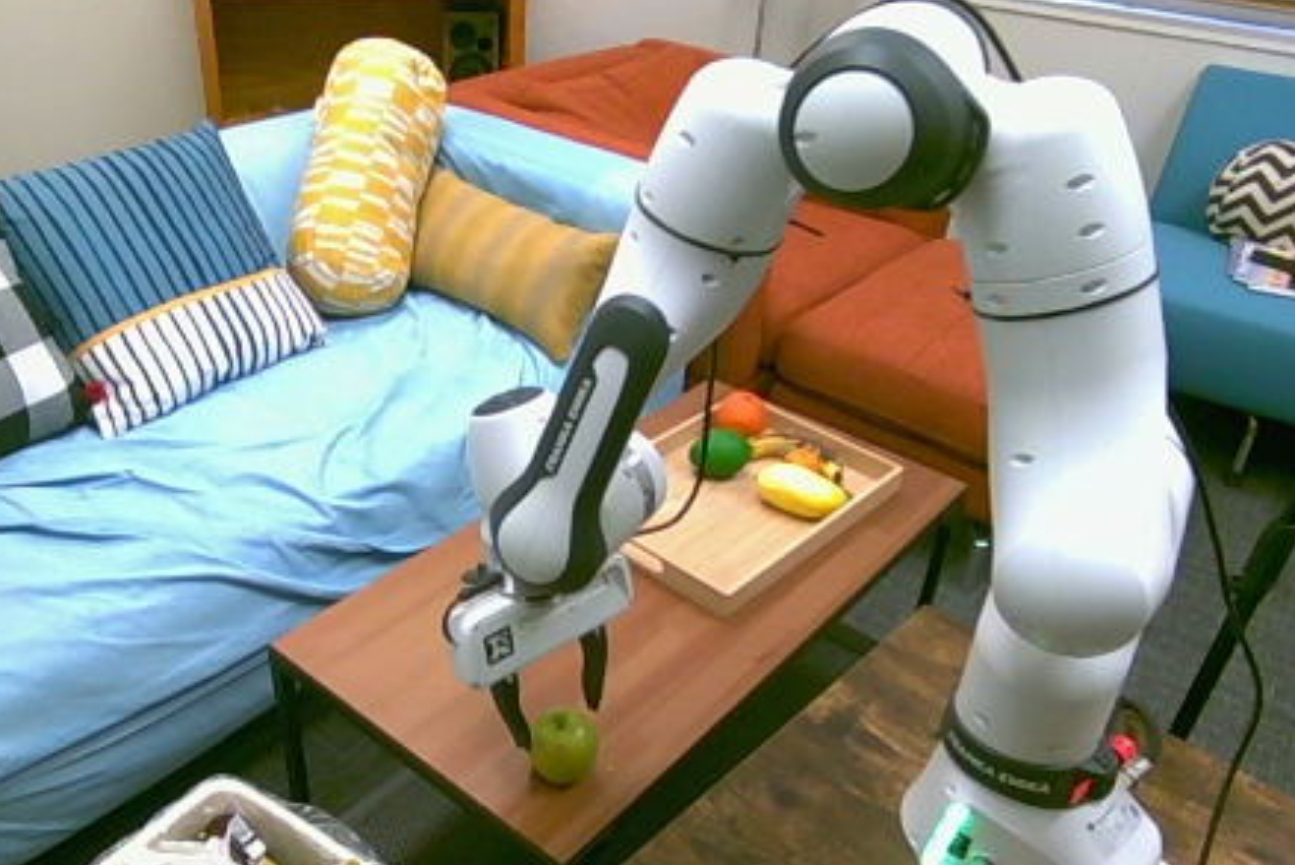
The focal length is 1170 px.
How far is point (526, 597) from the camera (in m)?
1.08
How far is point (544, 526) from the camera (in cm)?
90.8
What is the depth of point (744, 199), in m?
0.80
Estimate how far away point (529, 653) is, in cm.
109.7
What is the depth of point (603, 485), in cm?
88.5
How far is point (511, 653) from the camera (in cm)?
108.4
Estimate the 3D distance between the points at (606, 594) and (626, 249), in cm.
39.1
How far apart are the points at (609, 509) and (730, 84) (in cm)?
32.1
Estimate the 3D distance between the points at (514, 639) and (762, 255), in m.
0.42
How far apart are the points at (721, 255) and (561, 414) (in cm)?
16.3
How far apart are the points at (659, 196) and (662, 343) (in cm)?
10.4
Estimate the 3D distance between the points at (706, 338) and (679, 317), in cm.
3.7
